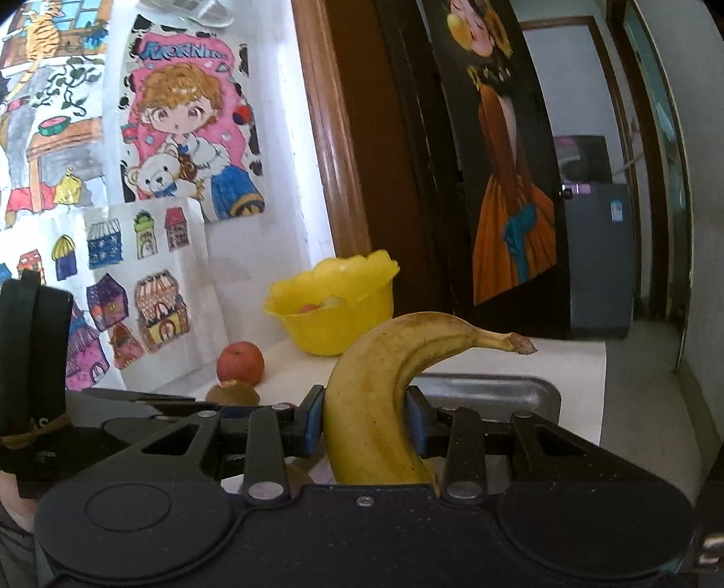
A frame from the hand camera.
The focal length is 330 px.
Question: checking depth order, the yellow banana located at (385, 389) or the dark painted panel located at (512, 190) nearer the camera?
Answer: yellow banana

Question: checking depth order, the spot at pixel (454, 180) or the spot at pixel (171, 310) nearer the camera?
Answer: spot at pixel (171, 310)

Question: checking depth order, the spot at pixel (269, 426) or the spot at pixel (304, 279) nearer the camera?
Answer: spot at pixel (269, 426)

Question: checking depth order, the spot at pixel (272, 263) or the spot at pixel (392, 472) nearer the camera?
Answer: spot at pixel (392, 472)

